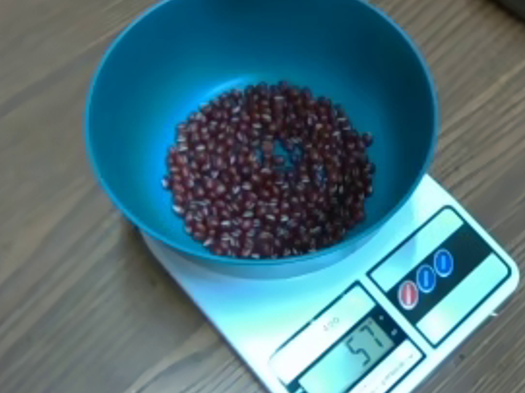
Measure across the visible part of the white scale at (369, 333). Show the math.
Real size ≈ 15.0 cm
Opposite edges: (238, 354), (433, 182)
Apparent size = √((433 - 238)² + (354 - 182)²) = 260 px
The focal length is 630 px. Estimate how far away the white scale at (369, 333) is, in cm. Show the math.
Distance from the camera = focal length · real size / apparent size = 630 · 15.0 / 260 = 36.3 cm
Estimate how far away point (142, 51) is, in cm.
32.6
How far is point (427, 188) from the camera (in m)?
0.377
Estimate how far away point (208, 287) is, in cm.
34.0
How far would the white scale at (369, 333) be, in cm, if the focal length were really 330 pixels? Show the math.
Distance from the camera = focal length · real size / apparent size = 330 · 15.0 / 260 = 19.0 cm
